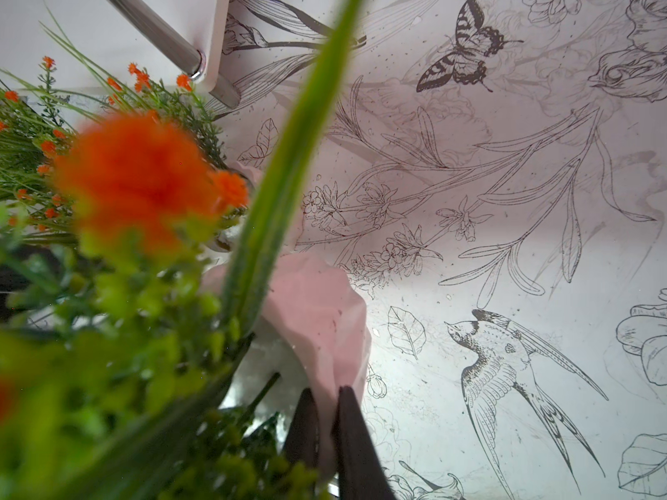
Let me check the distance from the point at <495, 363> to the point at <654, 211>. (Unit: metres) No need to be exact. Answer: approximately 0.16 m
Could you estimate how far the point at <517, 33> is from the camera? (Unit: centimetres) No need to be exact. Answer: approximately 25 cm
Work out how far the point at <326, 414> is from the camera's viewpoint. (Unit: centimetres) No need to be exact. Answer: approximately 9 cm
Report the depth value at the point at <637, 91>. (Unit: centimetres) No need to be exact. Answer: approximately 23 cm
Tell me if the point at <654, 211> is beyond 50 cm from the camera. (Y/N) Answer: N
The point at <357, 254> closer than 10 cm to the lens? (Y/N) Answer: N
